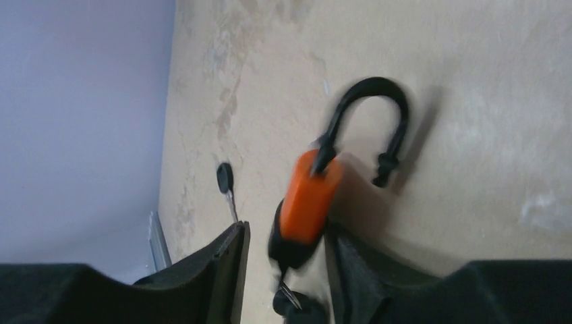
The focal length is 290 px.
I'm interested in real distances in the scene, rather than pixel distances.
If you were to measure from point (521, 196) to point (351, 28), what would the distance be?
10.4 centimetres

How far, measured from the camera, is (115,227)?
61.4cm

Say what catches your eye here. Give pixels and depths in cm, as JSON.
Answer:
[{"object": "orange padlock", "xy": [311, 198], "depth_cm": 11.7}, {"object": "black shackle", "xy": [374, 111], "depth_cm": 13.2}]

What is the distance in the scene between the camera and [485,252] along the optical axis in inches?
3.72

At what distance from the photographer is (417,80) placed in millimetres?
114

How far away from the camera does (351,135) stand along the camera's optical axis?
145 millimetres

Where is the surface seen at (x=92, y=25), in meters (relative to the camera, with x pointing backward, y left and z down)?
(-0.444, 0.305, -0.216)

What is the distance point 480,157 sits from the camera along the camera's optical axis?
95 millimetres

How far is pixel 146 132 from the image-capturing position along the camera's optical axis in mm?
554

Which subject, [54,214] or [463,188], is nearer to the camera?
[463,188]

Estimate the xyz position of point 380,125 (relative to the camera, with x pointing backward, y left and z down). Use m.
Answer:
(-0.130, -0.039, -0.018)

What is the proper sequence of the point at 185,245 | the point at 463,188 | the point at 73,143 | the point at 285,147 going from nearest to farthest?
the point at 463,188 → the point at 285,147 → the point at 185,245 → the point at 73,143

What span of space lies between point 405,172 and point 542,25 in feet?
0.202

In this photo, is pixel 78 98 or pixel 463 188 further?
pixel 78 98

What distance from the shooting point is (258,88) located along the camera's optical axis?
226mm

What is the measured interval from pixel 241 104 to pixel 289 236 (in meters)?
0.157

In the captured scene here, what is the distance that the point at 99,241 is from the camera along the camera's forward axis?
0.610 meters

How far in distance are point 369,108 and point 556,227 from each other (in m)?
0.079
